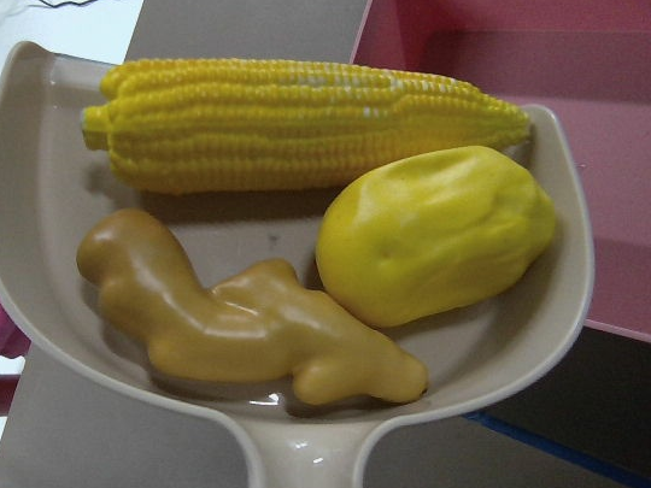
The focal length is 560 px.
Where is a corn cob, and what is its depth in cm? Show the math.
Pixel: (183, 127)
Edges: (82, 126), (527, 126)
Size in the image = 527 - 82 = 445 px
Physical size ~ 17.3 cm
Distance from the camera = focal length * physical size / size in the image = 560 * 17.3 / 445 = 21.8 cm
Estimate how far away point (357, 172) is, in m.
0.215
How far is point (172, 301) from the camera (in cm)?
18.7
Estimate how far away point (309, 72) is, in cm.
20.4
